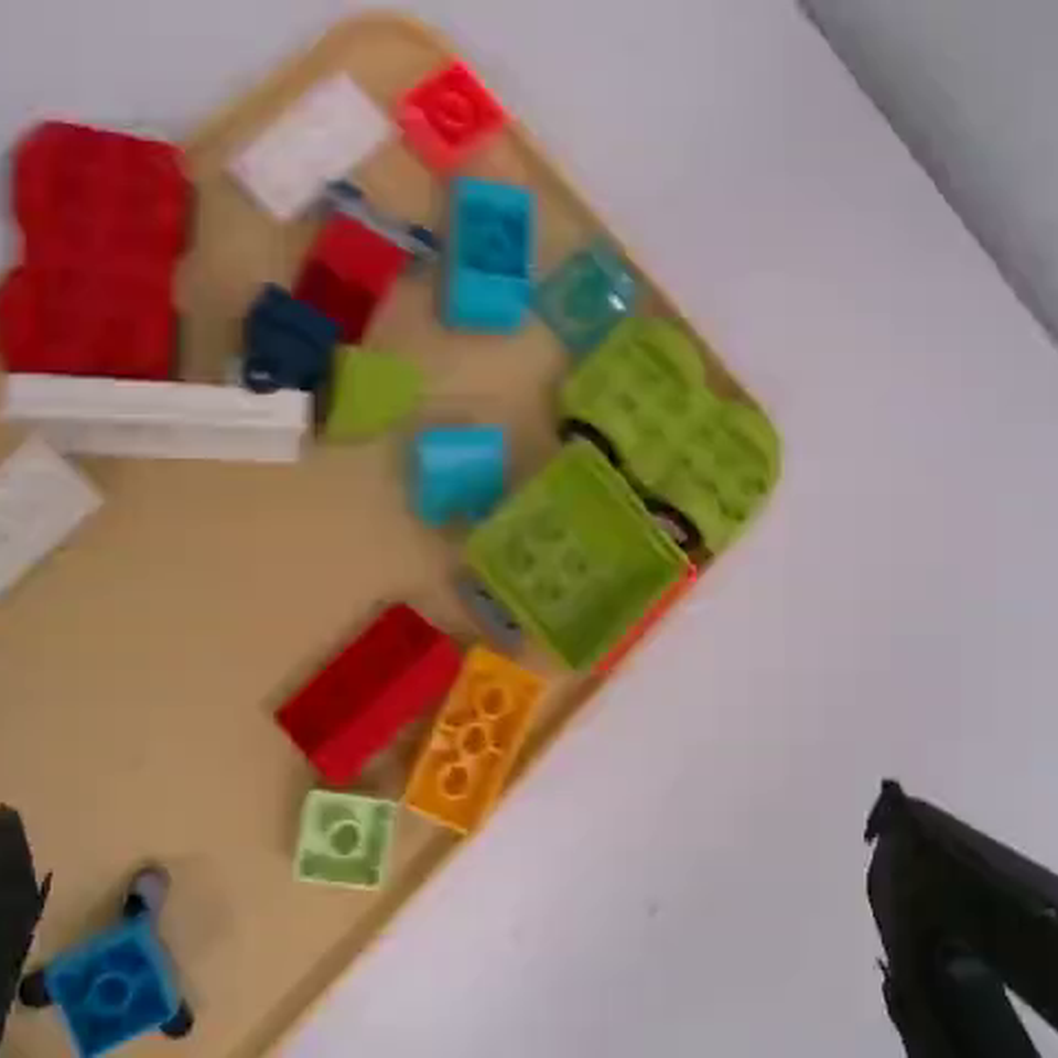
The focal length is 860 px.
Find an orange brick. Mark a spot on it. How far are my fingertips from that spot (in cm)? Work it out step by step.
Where the fingertips would meet: at (455, 849), depth ≈ 9.5 cm
Orange brick: at (474, 739), depth ≈ 32.2 cm
Forward = object depth − fingertip depth = 32.2 − 9.5 = 22.7 cm
Right of the fingertips ≈ 0.8 cm
Down from the fingertips ≈ 4.1 cm
Straight-line distance = √(forward² + right² + down²) = √(22.7² + 0.8² + 4.1²) = 23.1 cm
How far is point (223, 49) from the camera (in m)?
0.346
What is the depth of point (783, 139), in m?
0.409
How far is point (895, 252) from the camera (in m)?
0.419
